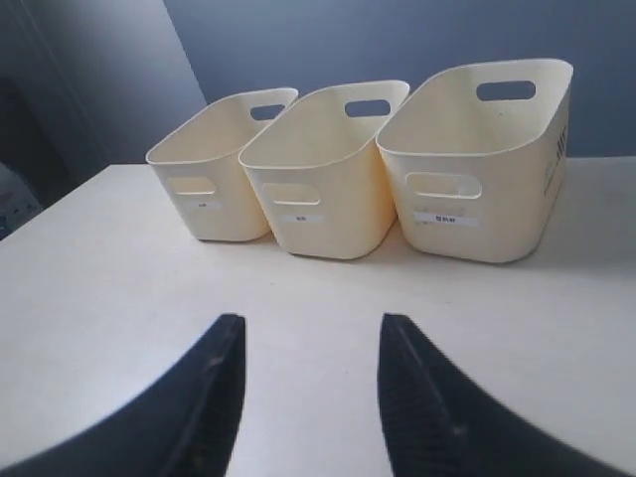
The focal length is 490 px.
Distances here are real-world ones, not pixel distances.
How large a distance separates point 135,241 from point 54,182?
4.866 ft

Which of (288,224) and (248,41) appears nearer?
(288,224)

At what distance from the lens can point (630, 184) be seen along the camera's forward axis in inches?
23.55

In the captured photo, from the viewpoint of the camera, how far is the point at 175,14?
1.263m

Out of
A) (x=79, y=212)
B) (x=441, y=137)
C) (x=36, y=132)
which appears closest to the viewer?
(x=441, y=137)

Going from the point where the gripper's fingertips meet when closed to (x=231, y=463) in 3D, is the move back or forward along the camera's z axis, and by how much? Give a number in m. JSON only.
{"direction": "forward", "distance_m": 0.308}

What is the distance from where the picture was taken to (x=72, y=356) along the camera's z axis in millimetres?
611

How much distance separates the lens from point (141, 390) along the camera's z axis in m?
0.532

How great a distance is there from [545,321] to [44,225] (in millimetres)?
934

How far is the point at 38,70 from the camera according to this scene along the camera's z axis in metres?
1.837

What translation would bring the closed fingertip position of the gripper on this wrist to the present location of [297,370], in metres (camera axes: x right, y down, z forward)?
(-0.019, 0.122, 0.374)

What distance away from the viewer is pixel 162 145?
74.6 cm

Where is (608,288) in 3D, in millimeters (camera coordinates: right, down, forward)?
(281, 69, 476)

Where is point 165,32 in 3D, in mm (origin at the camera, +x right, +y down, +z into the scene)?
(-429, -525, 1400)

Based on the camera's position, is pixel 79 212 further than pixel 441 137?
Yes

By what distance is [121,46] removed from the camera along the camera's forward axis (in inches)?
60.35

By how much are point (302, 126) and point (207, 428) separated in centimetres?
67.8

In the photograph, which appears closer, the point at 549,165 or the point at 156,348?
the point at 549,165

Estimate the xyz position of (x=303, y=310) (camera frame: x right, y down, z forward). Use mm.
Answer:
(-15, 108, 567)

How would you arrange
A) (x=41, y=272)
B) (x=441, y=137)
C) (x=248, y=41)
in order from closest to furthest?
(x=441, y=137), (x=41, y=272), (x=248, y=41)

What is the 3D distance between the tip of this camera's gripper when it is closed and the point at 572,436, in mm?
342

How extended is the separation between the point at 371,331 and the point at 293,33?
0.817m

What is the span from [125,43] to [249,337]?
4.187ft

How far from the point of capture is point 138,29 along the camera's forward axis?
1451 millimetres

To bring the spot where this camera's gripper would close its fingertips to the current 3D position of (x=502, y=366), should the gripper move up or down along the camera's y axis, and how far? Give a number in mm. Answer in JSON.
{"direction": "down", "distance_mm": 100}

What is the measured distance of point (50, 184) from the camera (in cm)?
204.4

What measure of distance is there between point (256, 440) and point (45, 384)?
0.301 metres
